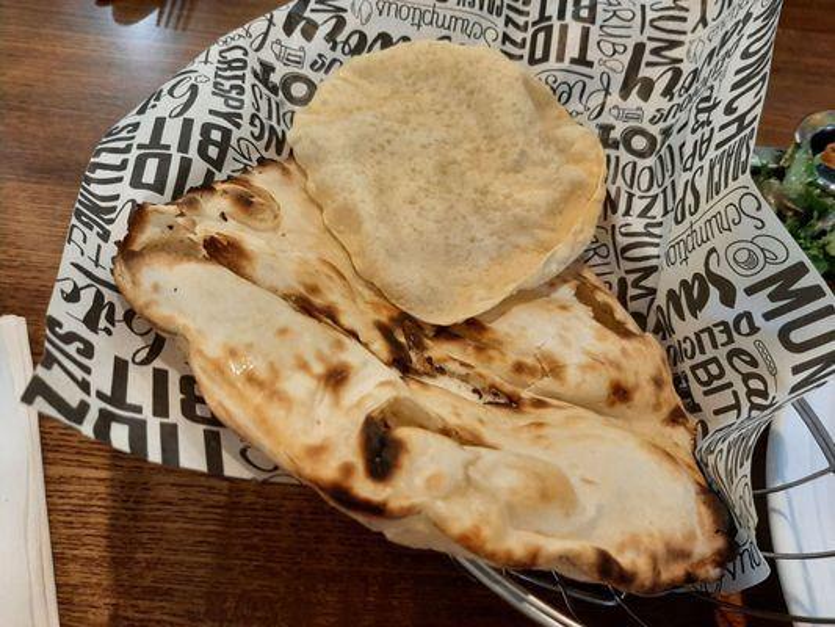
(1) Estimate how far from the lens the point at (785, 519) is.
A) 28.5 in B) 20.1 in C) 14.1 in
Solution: B
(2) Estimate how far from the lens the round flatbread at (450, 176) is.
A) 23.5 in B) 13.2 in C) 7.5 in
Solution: A
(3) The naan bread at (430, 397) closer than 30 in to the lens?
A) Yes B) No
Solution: A
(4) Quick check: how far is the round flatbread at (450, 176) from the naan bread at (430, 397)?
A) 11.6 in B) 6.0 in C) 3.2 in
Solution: B
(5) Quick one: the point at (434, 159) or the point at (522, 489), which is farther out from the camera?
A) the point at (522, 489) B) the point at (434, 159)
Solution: B
